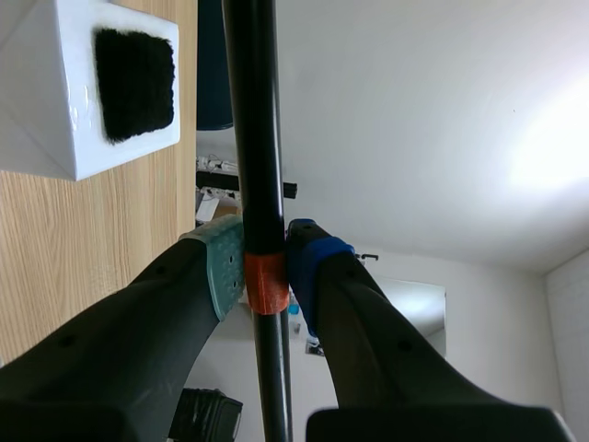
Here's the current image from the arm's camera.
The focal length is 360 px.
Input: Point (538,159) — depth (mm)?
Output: around 1634 millimeters
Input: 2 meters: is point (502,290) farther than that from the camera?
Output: yes
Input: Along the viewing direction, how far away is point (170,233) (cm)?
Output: around 56.5 centimeters
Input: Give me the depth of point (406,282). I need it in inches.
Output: around 99.7 inches
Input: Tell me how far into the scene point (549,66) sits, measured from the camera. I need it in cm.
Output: around 126.2 centimeters
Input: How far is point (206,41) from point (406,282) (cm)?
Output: around 226.4 centimeters
